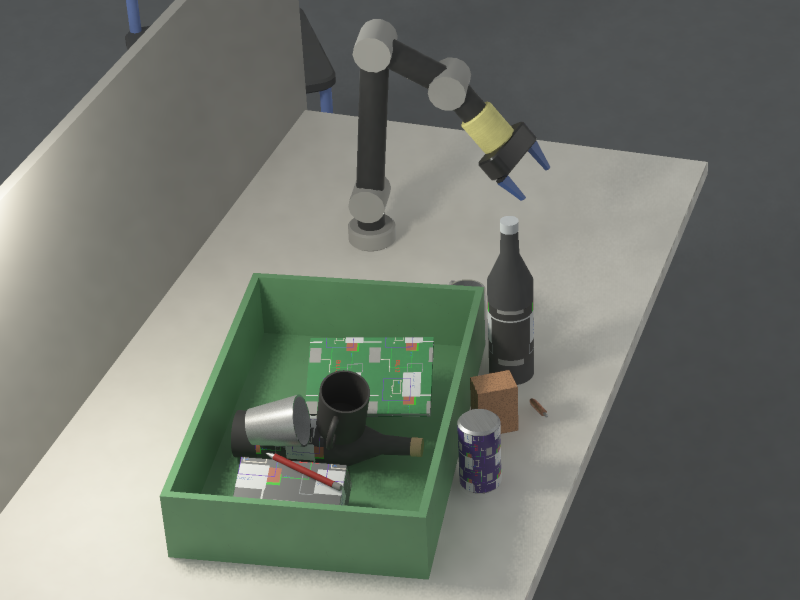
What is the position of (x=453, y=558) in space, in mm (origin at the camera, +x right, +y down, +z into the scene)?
(80, 388, 3069)

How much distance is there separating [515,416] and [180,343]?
0.64 meters

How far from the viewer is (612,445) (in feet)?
14.04

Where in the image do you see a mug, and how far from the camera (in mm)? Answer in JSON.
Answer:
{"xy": [342, 407], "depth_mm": 3233}

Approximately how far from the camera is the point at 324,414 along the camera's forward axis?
10.331ft

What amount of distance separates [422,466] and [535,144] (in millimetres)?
732

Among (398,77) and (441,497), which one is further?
(398,77)

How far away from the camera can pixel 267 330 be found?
3.57m

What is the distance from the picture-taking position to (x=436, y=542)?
121.54 inches

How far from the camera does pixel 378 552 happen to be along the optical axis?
302.0 cm

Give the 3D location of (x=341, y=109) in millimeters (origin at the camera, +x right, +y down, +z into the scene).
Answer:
(-158, -514, 5522)

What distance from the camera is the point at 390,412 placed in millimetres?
3252

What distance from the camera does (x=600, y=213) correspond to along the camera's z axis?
12.633 feet

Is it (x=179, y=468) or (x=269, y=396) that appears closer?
(x=179, y=468)

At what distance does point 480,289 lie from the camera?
11.301 feet

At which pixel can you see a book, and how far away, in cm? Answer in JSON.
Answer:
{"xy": [382, 369], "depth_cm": 329.2}

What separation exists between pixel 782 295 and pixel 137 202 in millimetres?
1791

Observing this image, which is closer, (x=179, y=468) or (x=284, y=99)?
(x=179, y=468)

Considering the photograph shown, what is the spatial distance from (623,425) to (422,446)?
1.19 meters
